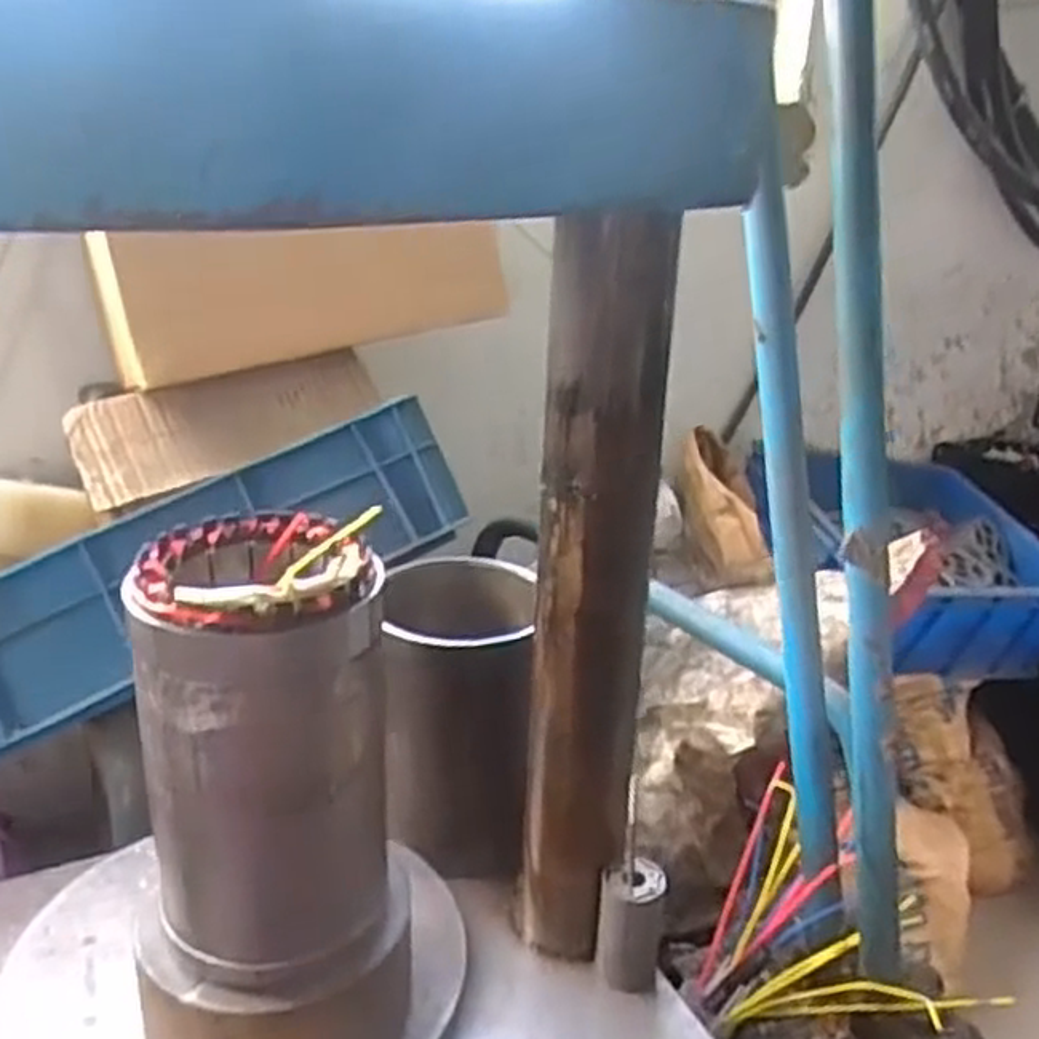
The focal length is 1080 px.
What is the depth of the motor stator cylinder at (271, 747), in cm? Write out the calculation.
Edges: (240, 516), (299, 978)
True span ~ 23.5 cm
Span in the image = sqrt((299 - 240)**2 + (978 - 516)**2) = 466 px
Depth = focal length * true span / span in the image = 1080 * 23.5 / 466 = 54.5 cm
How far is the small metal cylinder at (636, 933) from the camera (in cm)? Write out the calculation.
Edges: (637, 857), (624, 992)
True span ~ 8.3 cm
Span in the image = sqrt((637 - 624)**2 + (992 - 857)**2) = 136 px
Depth = focal length * true span / span in the image = 1080 * 8.3 / 136 = 65.9 cm
